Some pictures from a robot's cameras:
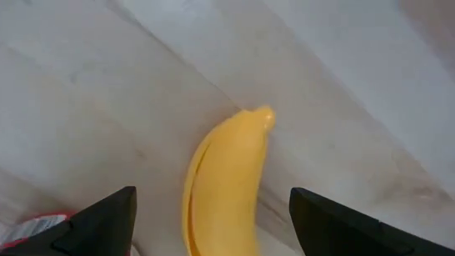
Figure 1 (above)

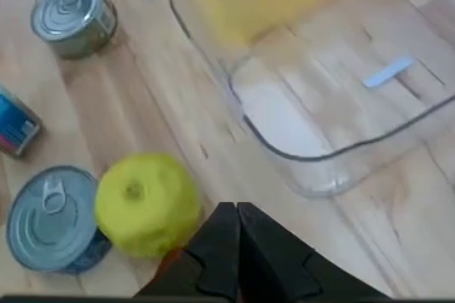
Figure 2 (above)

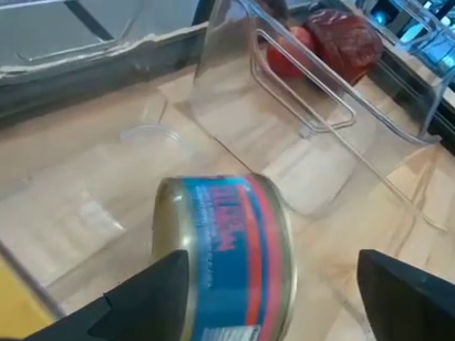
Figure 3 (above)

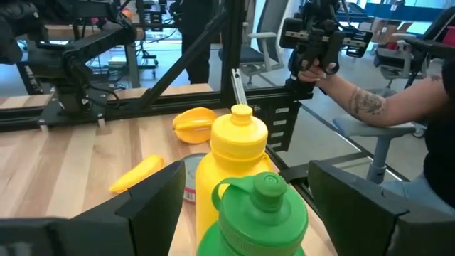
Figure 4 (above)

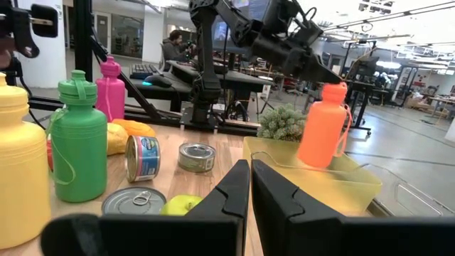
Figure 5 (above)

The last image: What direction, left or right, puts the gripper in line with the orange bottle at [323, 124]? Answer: Right, no doubt.
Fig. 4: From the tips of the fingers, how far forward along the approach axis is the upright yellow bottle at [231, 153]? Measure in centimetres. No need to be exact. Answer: That'd be 7 cm.
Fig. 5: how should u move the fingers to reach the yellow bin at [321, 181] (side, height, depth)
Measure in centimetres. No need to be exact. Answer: Move 16 cm right, 18 cm down and 27 cm forward.
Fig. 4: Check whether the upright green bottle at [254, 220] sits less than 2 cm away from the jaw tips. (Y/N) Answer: N.
